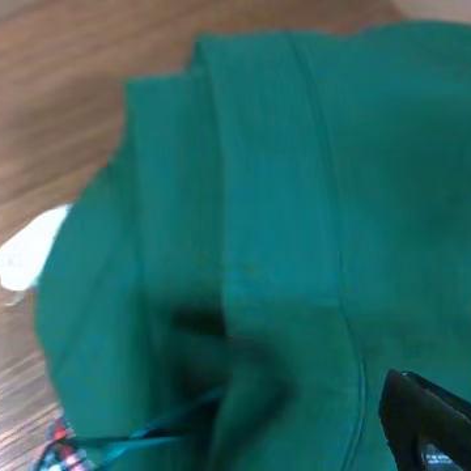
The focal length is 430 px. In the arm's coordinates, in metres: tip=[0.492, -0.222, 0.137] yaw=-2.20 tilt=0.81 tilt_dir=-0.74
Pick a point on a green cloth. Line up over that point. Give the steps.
Green cloth: at (274, 208)
Spot straight below the gripper: (167, 393)
Offset right in the image ≈ 0.039 m
Offset up in the image ≈ 0.067 m
Image right, in the arm's axes = (cos(yaw), sin(yaw)) = (cos(-2.20), sin(-2.20)) = (-0.589, -0.808)
Image up, in the arm's axes = (-sin(yaw), cos(yaw)) = (0.808, -0.589)
Move = offset right · image right + offset up · image up = 0.039 · (-0.589, -0.808) + 0.067 · (0.808, -0.589) = (0.031, -0.071) m
Target = tip + move = (0.492, -0.222) + (0.031, -0.071) = (0.523, -0.293) m
Length of the move = √(0.031² + (-0.071)²) = 0.077 m
Lined up already (within 0.02 m)? 0.077 ≥ 0.02, so no
